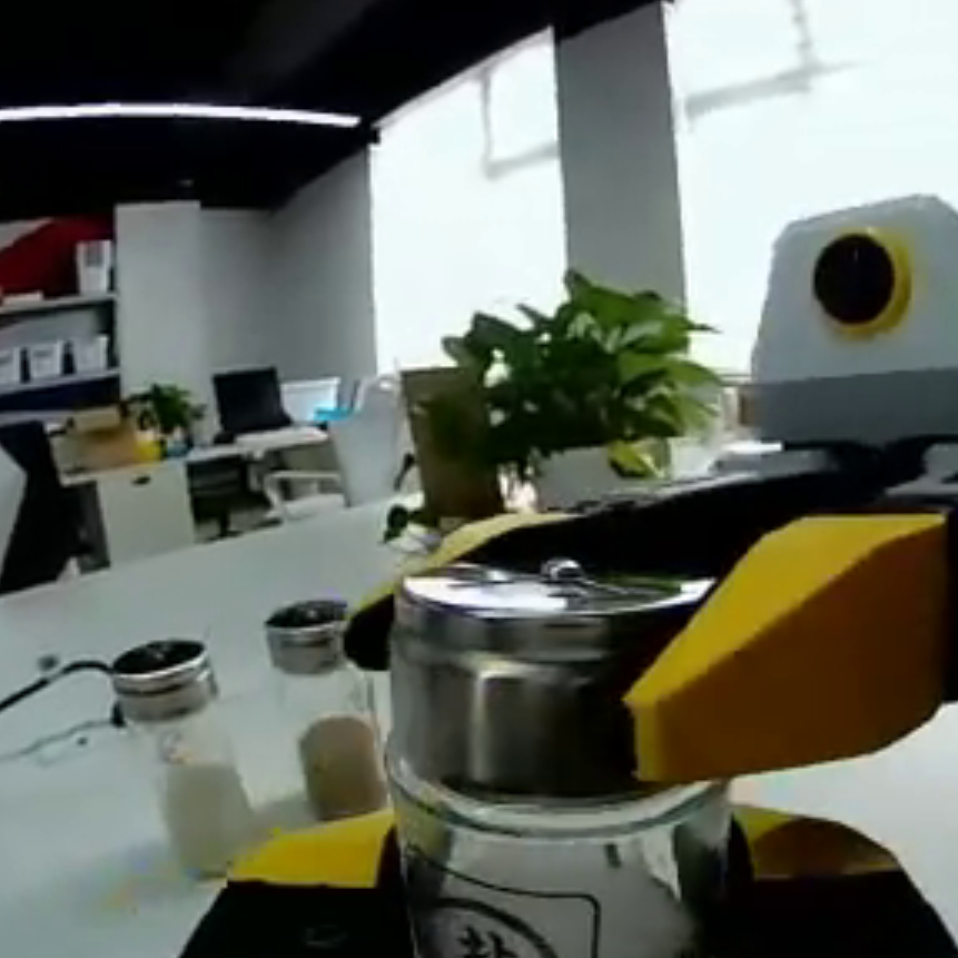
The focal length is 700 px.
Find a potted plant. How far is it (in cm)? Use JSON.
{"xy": [589, 382], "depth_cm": 87.8}
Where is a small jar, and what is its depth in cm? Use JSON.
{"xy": [165, 682], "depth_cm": 28.8}
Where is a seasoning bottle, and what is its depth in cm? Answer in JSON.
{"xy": [328, 712], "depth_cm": 35.2}
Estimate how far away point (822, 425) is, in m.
0.169
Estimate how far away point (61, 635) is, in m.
0.653
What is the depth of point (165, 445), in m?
2.687
